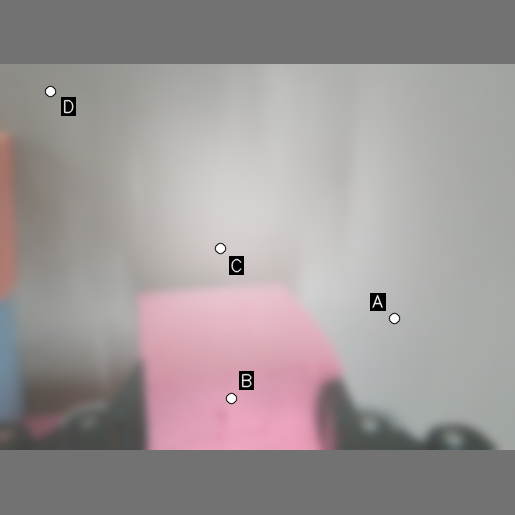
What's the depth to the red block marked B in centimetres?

approximately 12.5 cm

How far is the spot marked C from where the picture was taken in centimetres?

approximately 17.9 cm

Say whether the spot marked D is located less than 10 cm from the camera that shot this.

no

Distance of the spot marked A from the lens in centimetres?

approximately 19.9 cm

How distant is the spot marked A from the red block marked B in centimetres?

approximately 10.1 cm

